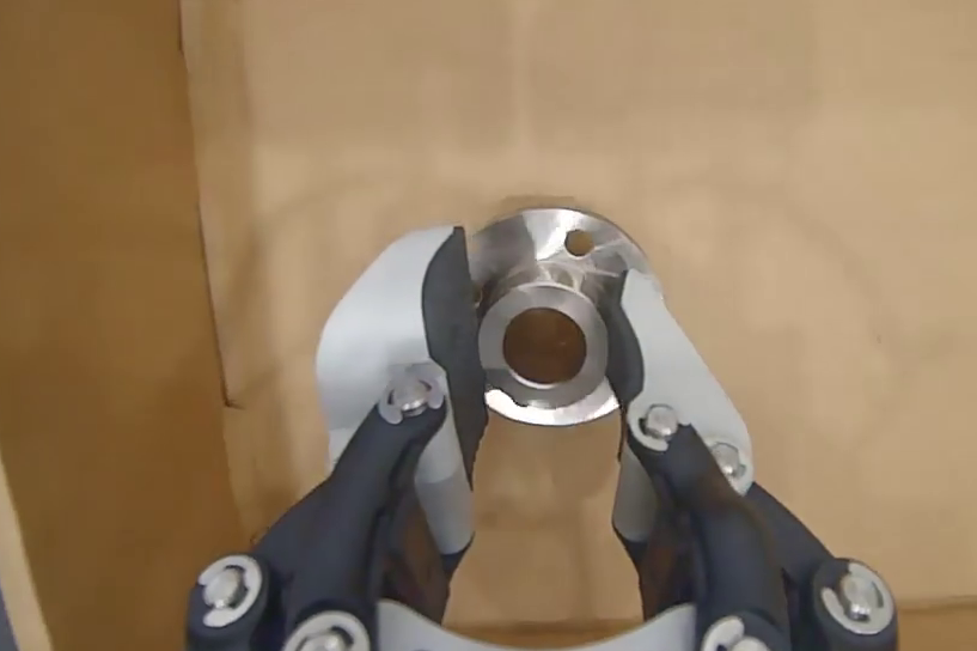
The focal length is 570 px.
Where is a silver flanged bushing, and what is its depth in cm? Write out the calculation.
Location: (542, 268)
Endpoints: (553, 208), (575, 423)
Apparent size = √((575 - 553)² + (423 - 208)²) = 216 px
Real size ≈ 5.2 cm
Depth = focal length · real size / apparent size = 570 · 5.2 / 216 = 13.7 cm
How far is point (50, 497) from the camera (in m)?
0.097
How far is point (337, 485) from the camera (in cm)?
8.2
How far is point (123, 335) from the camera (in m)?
0.118
